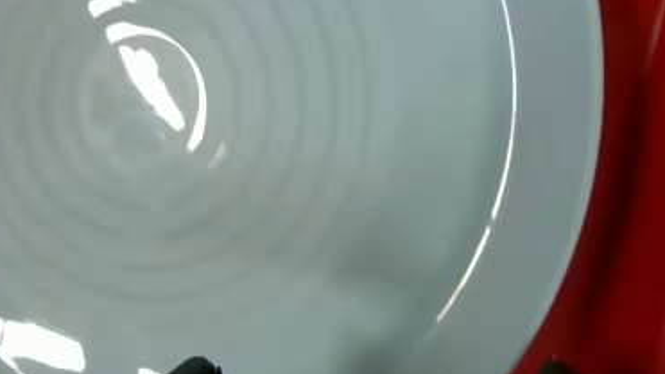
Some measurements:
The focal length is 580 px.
Of pixel 511,83 and pixel 156,192, the shallower in depth is pixel 511,83.
Of pixel 391,373 and pixel 24,287, the shallower in depth is pixel 391,373.
Of pixel 653,52 and pixel 131,306, the shallower in depth is pixel 653,52.
